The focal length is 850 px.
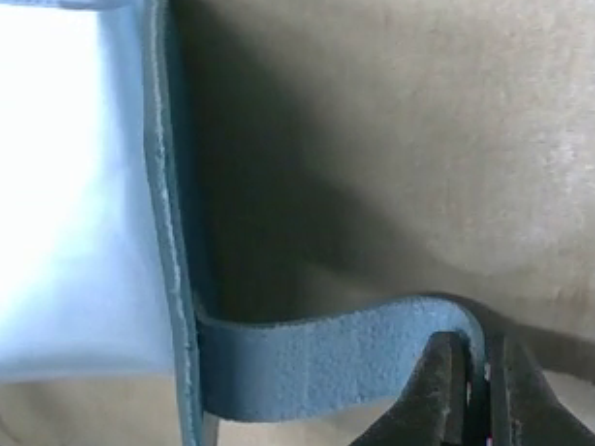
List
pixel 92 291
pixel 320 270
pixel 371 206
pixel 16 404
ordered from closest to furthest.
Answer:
pixel 371 206 → pixel 320 270 → pixel 92 291 → pixel 16 404

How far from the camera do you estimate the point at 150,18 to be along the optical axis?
171 mm

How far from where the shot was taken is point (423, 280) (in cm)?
16.0

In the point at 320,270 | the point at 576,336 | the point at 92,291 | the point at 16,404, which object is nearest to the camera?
the point at 576,336

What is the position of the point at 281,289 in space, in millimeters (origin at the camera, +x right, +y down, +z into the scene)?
(-3, 15, 196)

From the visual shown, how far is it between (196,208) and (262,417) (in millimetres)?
49

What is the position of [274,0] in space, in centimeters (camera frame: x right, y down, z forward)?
(-0.3, -4.0, 15.9)

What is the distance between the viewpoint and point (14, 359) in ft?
0.736

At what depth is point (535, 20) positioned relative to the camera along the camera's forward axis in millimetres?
120

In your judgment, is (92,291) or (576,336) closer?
(576,336)

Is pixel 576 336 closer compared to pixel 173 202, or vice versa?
pixel 576 336

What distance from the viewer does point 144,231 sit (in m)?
0.189

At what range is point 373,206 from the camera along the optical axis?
0.532 feet

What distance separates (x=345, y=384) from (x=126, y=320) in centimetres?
5.6

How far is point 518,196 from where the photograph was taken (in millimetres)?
135

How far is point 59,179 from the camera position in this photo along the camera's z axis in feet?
0.623

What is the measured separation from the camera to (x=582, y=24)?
0.114 m

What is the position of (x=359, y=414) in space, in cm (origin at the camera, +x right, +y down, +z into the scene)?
(1.5, 4.6, 20.2)

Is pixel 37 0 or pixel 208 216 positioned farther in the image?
pixel 208 216

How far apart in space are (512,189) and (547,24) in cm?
2.9

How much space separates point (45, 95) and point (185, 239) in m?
0.038

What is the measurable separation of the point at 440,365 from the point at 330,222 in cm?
5.8

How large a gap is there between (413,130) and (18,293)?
0.111 meters
